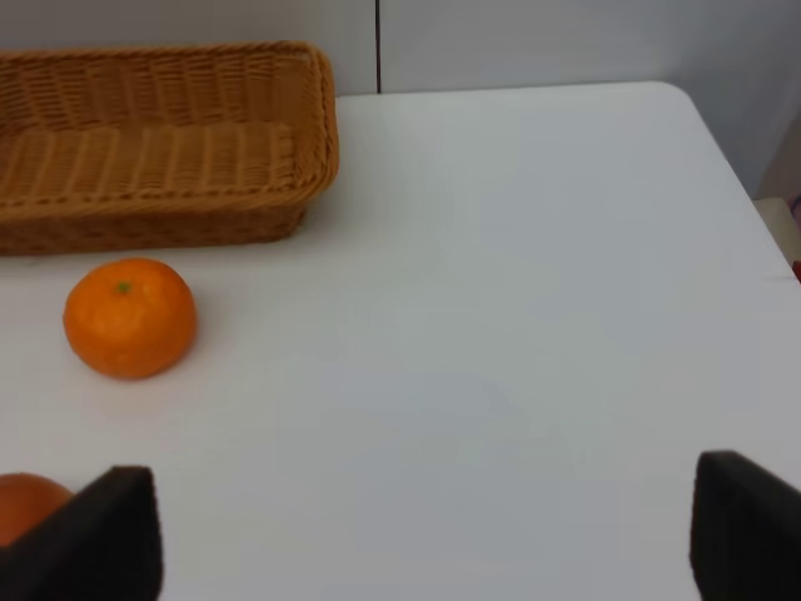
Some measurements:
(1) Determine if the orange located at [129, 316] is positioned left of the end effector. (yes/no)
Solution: Yes
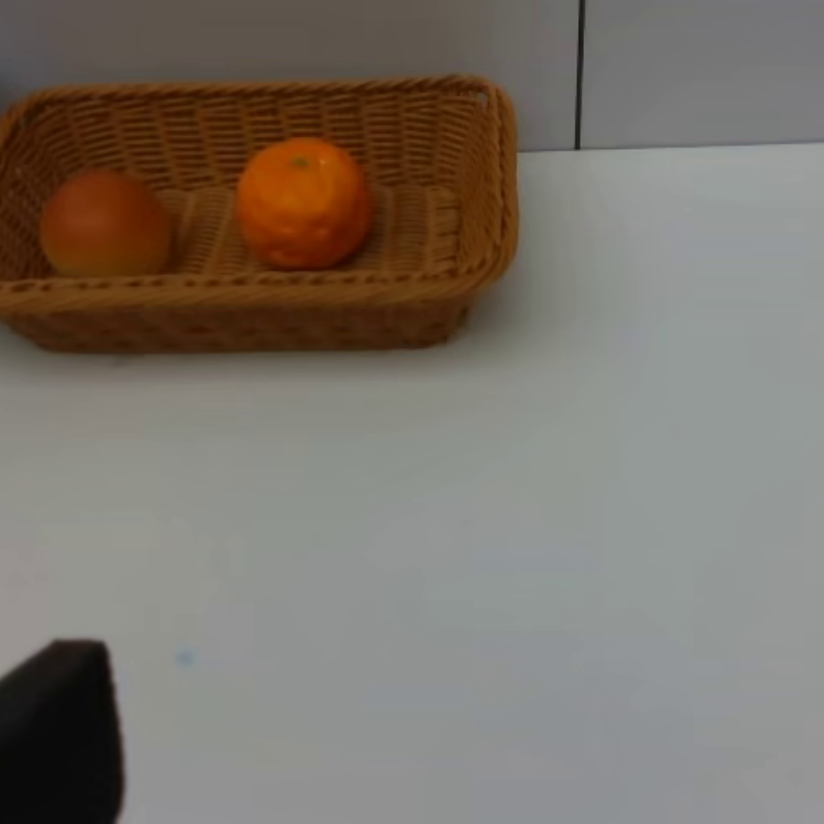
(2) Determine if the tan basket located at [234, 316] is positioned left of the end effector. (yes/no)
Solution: Yes
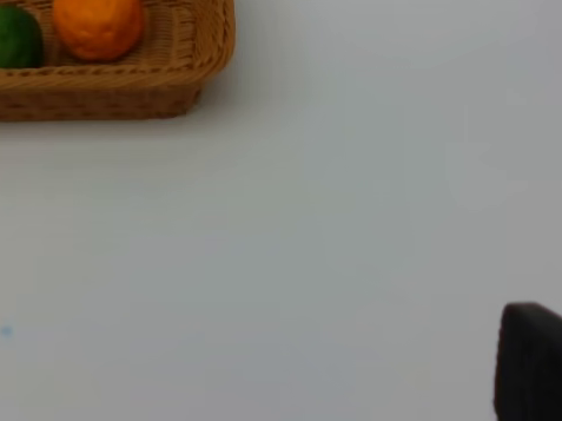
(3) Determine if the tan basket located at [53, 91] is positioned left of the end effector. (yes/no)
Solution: Yes
